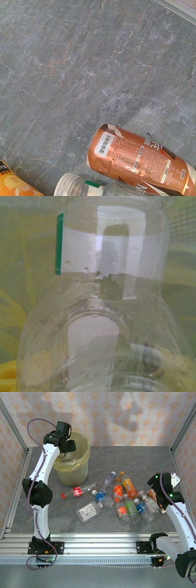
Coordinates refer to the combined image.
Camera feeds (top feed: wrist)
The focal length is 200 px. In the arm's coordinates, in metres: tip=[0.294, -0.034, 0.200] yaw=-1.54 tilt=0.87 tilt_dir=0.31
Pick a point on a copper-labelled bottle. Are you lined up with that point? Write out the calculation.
Copper-labelled bottle: pixel (139, 163)
Going straight down, the gripper lands at: (134, 177)
Gap right in the image ≈ 0.006 m
Gap up in the image ≈ 0.014 m
Image right, in the arm's axes = (cos(yaw), sin(yaw)) = (cos(-1.54), sin(-1.54)) = (0.031, -1.000)
Image up, in the arm's axes = (-sin(yaw), cos(yaw)) = (1.000, 0.031)
Move = gap right · image right + gap up · image up = 0.006 · (0.031, -1.000) + 0.014 · (1.000, 0.031) = (0.014, -0.006) m
Target = tip + move = (0.294, -0.034) + (0.014, -0.006) = (0.308, -0.040) m
Distance to move = √(0.014² + (-0.006)²) = 0.015 m
Lined up (within 0.02 m)? 0.015 < 0.02, so yes
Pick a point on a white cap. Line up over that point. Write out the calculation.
White cap: pixel (64, 191)
Going straight down, the gripper lands at: (134, 177)
Gap right in the image ≈ -0.081 m
Gap up in the image ≈ -0.013 m
Image right, in the arm's axes = (cos(yaw), sin(yaw)) = (cos(-1.54), sin(-1.54)) = (0.031, -1.000)
Image up, in the arm's axes = (-sin(yaw), cos(yaw)) = (1.000, 0.031)
Move = gap right · image right + gap up · image up = -0.081 · (0.031, -1.000) + (-0.013) · (1.000, 0.031) = (-0.016, 0.081) m
Target = tip + move = (0.294, -0.034) + (-0.016, 0.081) = (0.278, 0.047) m
Distance to move = √((-0.016)² + 0.081²) = 0.083 m
Lined up before the move (within 0.02 m)? 0.083 ≥ 0.02, so no
